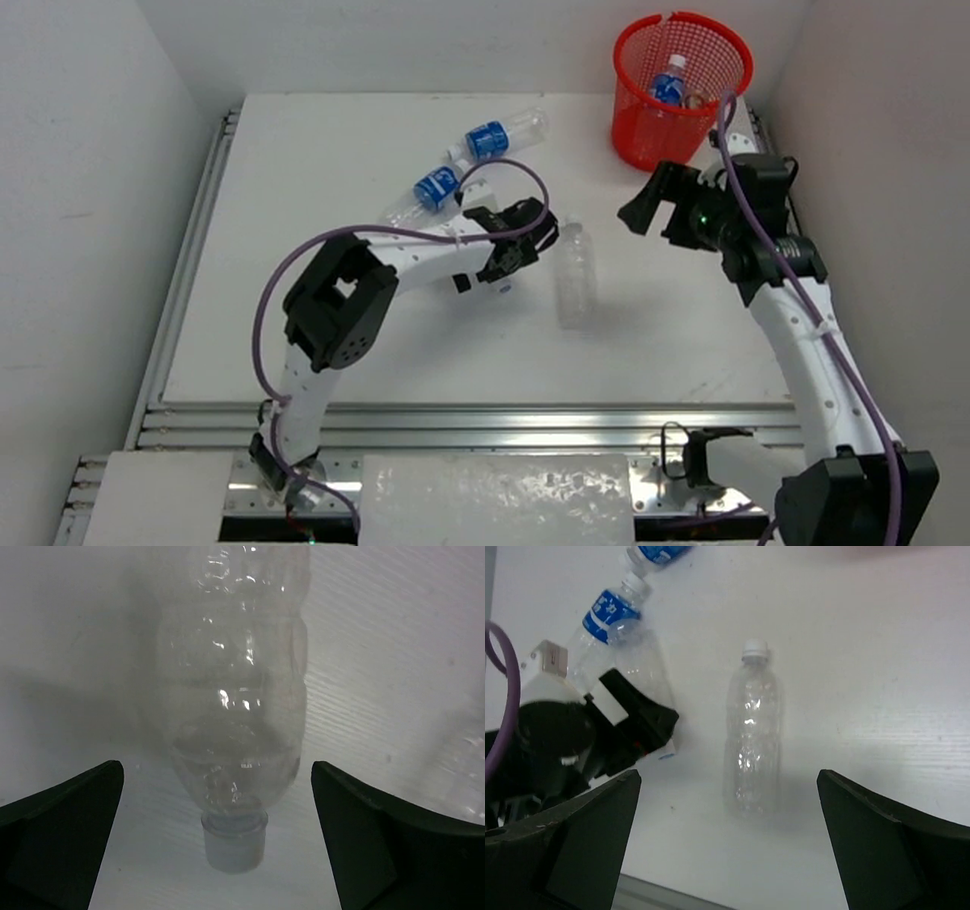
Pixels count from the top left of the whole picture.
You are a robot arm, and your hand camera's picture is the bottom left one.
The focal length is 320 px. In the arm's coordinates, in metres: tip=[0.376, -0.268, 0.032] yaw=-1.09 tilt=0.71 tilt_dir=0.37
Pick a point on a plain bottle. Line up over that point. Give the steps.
Plain bottle: at (234, 697)
Where the gripper would land: (213, 753)
Error right in the picture ≈ 0.013 m
Error up in the picture ≈ 0.031 m
Picture right, in the arm's axes = (cos(yaw), sin(yaw)) = (cos(-1.09), sin(-1.09)) = (0.462, -0.887)
Picture up, in the arm's axes = (-sin(yaw), cos(yaw)) = (0.887, 0.462)
Move = error right * picture right + error up * picture up = 0.013 * (0.462, -0.887) + 0.031 * (0.887, 0.462) = (0.034, 0.003) m
New position = tip + move = (0.376, -0.268) + (0.034, 0.003) = (0.410, -0.265) m
Distance to move = sqrt(0.034^2 + 0.003^2) = 0.034 m
Already lined up (within 0.02 m)? 0.034 >= 0.02, so no
